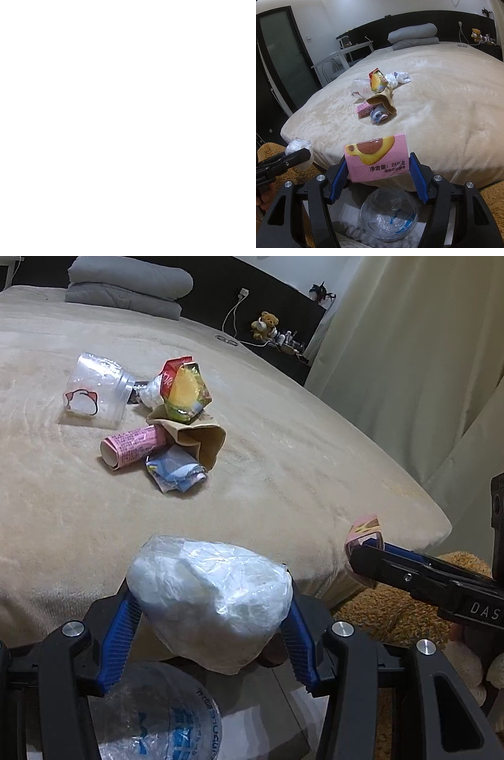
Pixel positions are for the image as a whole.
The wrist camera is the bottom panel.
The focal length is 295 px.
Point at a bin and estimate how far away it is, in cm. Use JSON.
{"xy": [156, 731], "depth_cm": 44.1}
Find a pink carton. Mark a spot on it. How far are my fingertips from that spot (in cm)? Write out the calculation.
Where the fingertips would meet: at (209, 578), depth ≈ 13.1 cm
Pink carton: at (132, 446), depth ≈ 27.1 cm
Forward = object depth - fingertip depth = 27.1 - 13.1 = 14.0 cm
Right of the fingertips ≈ -7.3 cm
Down from the fingertips ≈ -8.8 cm
Distance = sqrt(forward^2 + right^2 + down^2) = sqrt(14.0^2 + (-7.3)^2 + (-8.8)^2) = 18.1 cm
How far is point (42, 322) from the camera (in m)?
0.565
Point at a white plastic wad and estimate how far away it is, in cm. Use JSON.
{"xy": [213, 608], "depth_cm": 8.2}
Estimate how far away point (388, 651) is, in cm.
6.8
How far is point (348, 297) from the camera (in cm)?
160.2
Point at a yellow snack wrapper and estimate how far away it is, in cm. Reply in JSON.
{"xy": [185, 391], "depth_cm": 28.4}
